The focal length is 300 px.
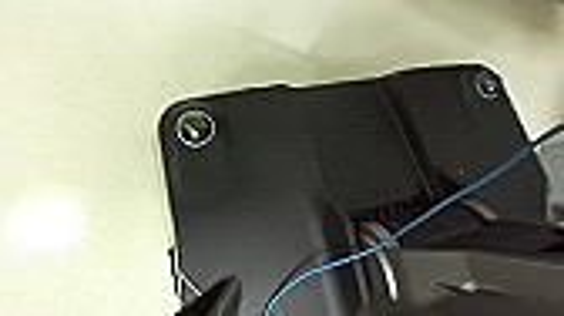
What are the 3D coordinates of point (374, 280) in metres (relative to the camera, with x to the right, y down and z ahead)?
(0.111, 0.148, 0.367)

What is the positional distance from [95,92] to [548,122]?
4.394 ft

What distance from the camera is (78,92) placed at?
675 mm

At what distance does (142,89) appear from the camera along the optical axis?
0.70m

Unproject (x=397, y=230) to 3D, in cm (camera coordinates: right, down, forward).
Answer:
(14.1, 8.7, 37.0)

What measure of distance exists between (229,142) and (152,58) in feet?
1.37

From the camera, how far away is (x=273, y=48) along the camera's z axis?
0.80 meters

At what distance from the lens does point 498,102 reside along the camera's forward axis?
57.4cm

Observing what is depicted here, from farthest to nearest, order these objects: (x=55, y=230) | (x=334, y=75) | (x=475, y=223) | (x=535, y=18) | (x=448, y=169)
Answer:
(x=535, y=18)
(x=334, y=75)
(x=55, y=230)
(x=448, y=169)
(x=475, y=223)

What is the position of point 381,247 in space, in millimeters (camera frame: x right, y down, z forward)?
(116, 103, 355)

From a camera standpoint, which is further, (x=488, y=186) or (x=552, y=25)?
(x=552, y=25)

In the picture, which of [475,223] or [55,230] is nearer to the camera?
[475,223]

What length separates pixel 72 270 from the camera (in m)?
0.62

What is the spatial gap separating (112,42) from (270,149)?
0.52 m

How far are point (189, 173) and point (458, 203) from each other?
14.67 inches

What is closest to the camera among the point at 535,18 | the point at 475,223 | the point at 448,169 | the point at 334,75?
the point at 475,223

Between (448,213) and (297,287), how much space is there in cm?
21.9

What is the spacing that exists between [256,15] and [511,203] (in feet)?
2.33

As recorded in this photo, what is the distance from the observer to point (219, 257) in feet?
1.32

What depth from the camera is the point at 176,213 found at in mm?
411

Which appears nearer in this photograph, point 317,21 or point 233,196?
point 233,196

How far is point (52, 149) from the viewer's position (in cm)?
64.7

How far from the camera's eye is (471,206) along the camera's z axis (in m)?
0.40
